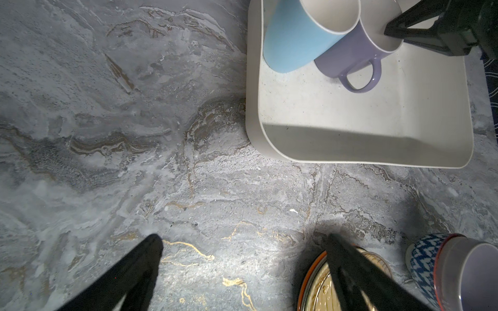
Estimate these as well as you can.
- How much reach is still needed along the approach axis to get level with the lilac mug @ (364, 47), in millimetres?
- 189 millimetres
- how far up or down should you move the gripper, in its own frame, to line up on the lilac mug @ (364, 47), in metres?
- 0.093 metres up
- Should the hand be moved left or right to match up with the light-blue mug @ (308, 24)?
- right
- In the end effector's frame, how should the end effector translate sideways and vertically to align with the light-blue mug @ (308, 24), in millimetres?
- 65 millimetres right, 111 millimetres up
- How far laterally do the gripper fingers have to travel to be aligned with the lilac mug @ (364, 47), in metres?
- 0.155 metres right
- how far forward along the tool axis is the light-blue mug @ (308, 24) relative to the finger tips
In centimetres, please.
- 14.2 centimetres
